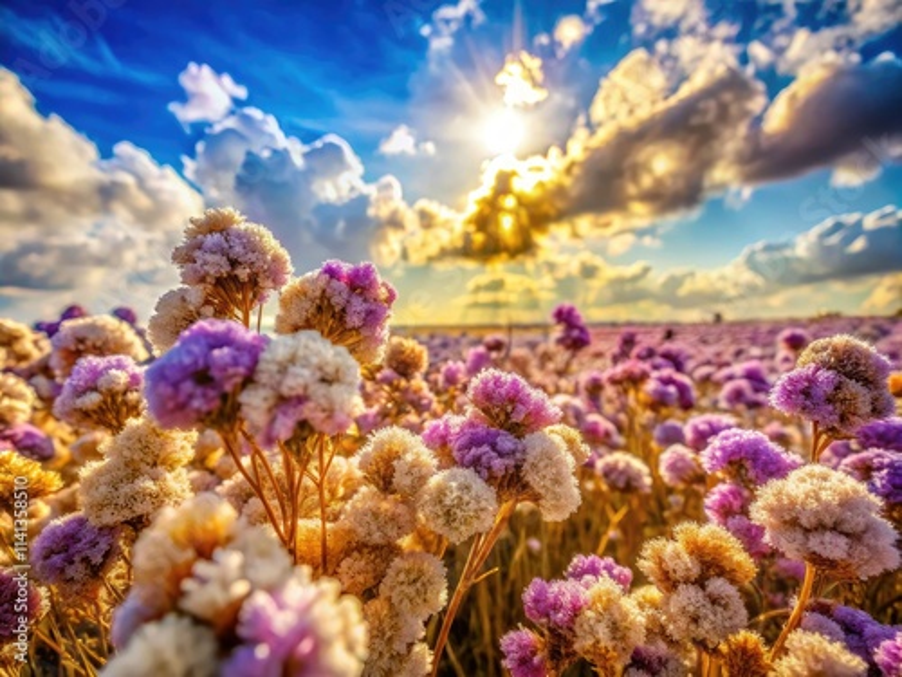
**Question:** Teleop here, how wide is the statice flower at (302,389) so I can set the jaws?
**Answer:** Roughly 4.5 cm.

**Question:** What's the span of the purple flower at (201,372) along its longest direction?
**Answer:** Roughly 4.8 cm.

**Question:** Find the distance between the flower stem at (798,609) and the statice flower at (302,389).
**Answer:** Roughly 27.4 cm.

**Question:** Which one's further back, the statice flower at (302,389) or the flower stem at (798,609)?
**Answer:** The flower stem.

